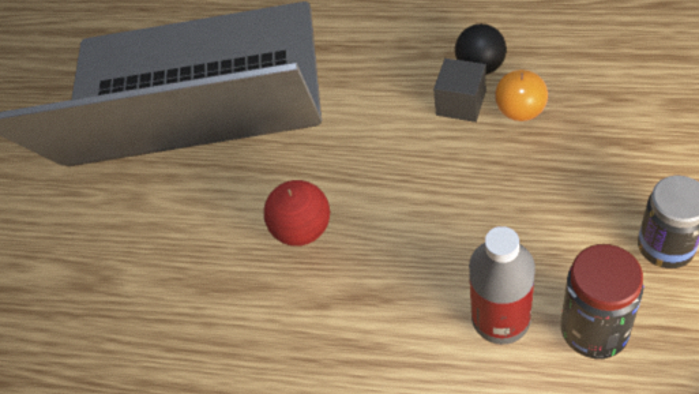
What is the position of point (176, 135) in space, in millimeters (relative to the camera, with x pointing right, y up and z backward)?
(-213, 76, -998)

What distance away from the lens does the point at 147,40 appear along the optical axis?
1.164 meters

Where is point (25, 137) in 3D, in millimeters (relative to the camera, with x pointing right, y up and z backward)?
(-366, 68, -918)

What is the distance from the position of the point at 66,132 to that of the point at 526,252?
0.530m

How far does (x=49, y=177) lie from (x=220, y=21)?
0.324m

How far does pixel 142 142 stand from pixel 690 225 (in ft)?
2.082

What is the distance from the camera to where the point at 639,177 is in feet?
3.057

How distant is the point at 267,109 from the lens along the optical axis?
948 millimetres

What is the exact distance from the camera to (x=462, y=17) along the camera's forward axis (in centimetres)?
112.0

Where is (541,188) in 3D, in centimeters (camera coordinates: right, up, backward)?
(22.4, 1.0, -94.2)

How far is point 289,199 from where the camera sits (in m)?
0.898

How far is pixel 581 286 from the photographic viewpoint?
0.736 meters

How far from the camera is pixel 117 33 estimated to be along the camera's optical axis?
1.181 m

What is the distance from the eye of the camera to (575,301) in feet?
2.460

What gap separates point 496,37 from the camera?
1.007 meters

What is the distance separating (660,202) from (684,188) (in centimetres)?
3.0
